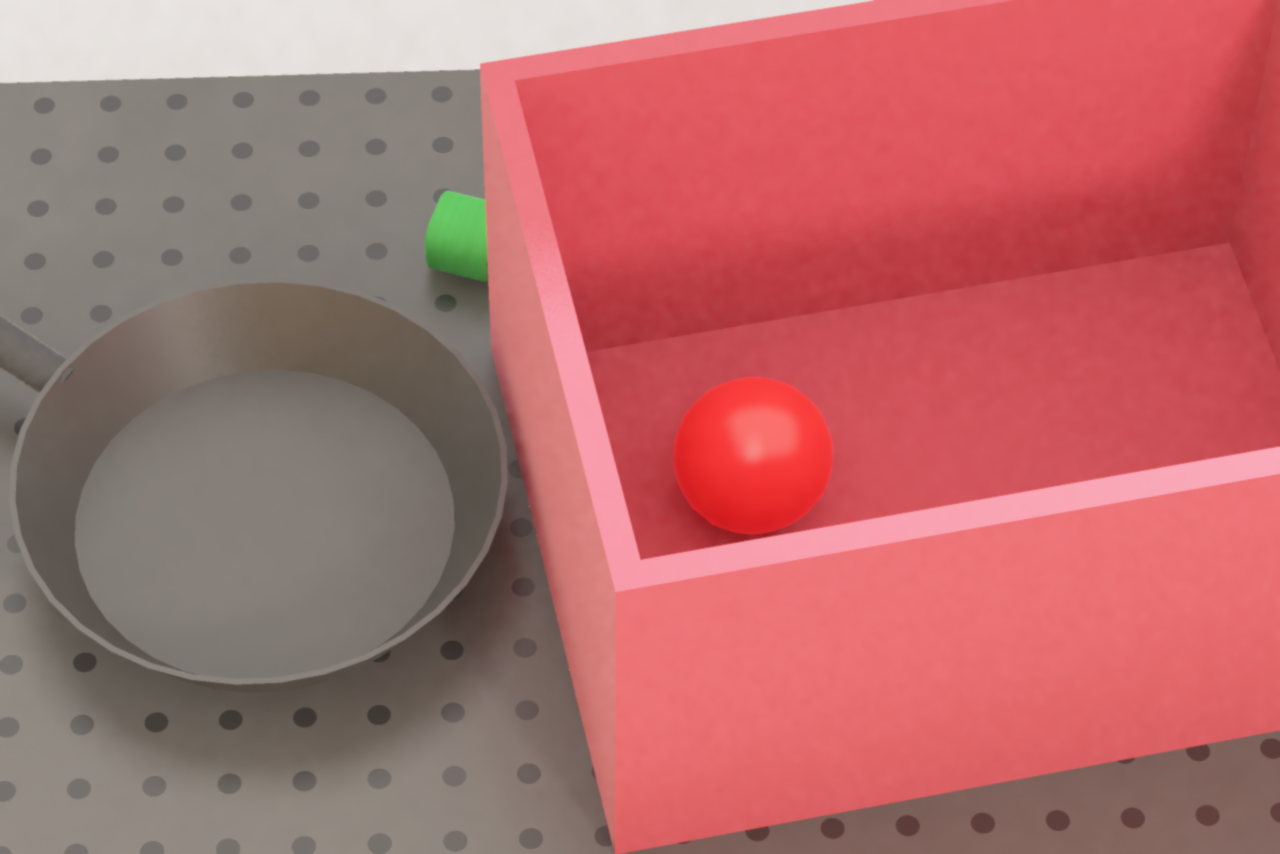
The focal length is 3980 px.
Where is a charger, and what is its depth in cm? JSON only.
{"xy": [458, 237], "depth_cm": 202.1}
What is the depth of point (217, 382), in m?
2.002
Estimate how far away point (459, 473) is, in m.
1.959
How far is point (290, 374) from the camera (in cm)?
200.5
